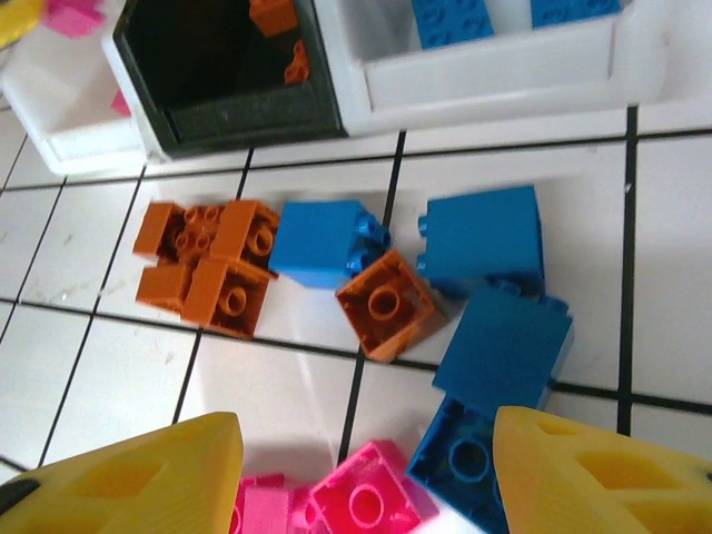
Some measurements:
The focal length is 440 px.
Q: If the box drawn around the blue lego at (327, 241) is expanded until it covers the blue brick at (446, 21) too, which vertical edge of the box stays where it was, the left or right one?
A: Left
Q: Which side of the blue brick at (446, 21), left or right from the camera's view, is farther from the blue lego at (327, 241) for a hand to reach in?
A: Right
